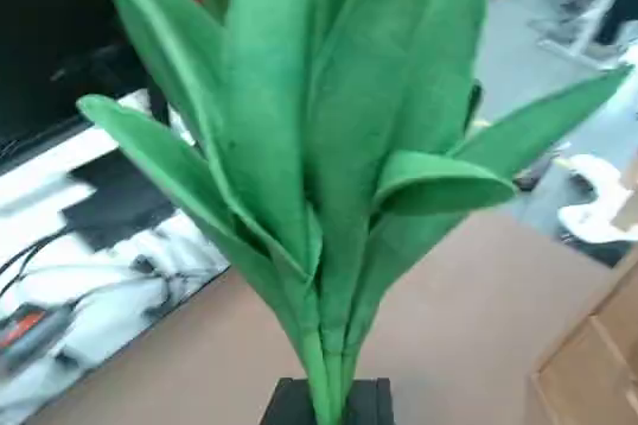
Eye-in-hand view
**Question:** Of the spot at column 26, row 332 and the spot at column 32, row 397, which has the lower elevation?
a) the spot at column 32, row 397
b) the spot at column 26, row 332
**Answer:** a

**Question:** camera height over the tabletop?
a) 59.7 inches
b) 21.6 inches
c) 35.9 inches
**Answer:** b

